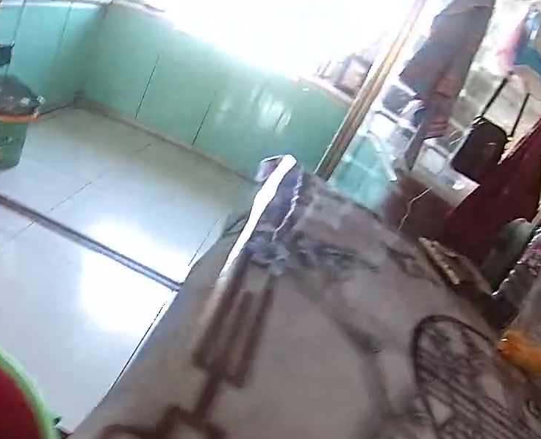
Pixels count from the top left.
Checking: how far is the point at (101, 151) from my camera right now? Round it.
~8 feet
How much further from the lens than the point at (98, 318) is the point at (102, 109)? Round it.
~5 feet
Would you say the point at (254, 45) is behind the point at (498, 255), depth-wise, from the camera's view?
yes
When you look at this photo, can you tell me which of the two, the point at (22, 1) or the point at (136, 6), is positioned farther away from the camera that took it?
the point at (136, 6)
Give an estimate of the distance between the point at (98, 318) and the point at (22, 1). Round it.
~5 feet
